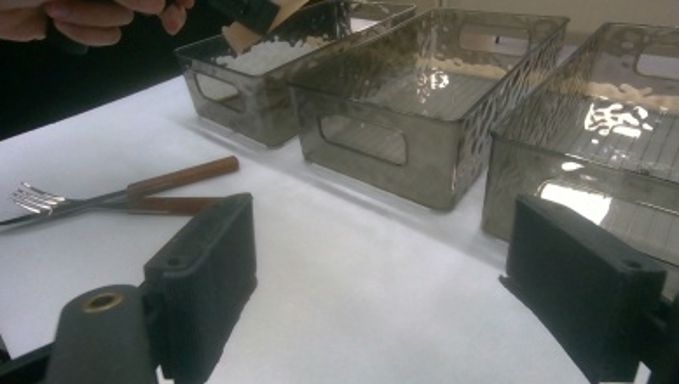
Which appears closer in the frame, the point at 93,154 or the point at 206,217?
the point at 206,217

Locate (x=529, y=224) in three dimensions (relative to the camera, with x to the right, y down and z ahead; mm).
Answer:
(45, 8, 88)

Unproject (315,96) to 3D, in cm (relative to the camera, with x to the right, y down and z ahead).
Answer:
(-1.9, -7.4, 29.7)

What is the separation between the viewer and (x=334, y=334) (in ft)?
0.698

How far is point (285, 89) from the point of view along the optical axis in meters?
0.356

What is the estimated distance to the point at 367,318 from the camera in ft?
0.717

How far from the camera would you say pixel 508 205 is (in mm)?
236

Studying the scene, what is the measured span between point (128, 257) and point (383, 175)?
0.199 meters

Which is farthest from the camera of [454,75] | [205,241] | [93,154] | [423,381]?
[454,75]

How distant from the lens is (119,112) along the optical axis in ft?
1.598

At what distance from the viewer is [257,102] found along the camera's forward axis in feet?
1.156

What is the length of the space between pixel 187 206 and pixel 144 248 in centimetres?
4.4

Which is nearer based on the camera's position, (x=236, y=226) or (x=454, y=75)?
(x=236, y=226)

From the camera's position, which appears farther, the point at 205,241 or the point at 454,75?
the point at 454,75

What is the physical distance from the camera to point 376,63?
0.412 metres

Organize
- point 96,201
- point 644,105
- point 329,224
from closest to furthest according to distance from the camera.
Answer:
point 329,224 < point 96,201 < point 644,105

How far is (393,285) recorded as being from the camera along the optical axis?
0.235 m

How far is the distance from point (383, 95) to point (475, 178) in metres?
0.184

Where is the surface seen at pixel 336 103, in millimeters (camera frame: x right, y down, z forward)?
(-2, -66, 286)

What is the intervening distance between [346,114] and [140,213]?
0.191 meters

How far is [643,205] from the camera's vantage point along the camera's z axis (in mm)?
180

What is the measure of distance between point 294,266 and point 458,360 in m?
0.117

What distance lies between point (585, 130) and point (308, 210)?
27.0 cm
